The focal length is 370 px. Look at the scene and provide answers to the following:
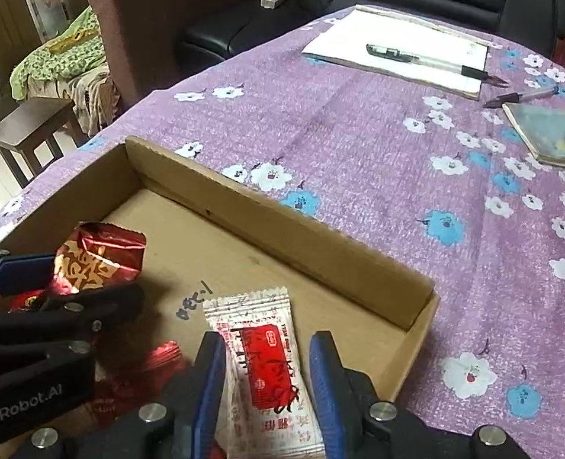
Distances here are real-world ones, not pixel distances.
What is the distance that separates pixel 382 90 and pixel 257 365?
264 mm

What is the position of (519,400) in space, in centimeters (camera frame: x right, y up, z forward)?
(11.1, -7.7, 12.8)

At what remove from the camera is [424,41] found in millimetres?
371

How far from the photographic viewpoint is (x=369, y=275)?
149 mm

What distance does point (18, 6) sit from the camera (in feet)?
6.11

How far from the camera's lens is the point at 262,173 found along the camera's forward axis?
0.23m

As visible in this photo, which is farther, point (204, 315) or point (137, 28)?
point (137, 28)

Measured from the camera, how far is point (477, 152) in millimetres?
243

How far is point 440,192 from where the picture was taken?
216 millimetres

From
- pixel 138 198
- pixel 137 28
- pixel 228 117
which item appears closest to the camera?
pixel 138 198

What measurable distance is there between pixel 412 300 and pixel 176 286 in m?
0.12

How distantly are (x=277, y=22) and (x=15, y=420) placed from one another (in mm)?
1356

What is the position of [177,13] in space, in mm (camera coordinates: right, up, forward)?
(-357, 762, 1080)

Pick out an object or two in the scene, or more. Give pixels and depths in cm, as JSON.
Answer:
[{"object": "white packet", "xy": [265, 375], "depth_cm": 13.6}, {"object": "purple flowered cloth", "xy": [389, 155], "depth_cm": 24.3}]

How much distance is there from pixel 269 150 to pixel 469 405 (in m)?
0.20

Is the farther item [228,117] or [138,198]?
[228,117]

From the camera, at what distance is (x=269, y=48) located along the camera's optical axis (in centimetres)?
37.4

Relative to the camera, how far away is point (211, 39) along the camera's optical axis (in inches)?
42.04
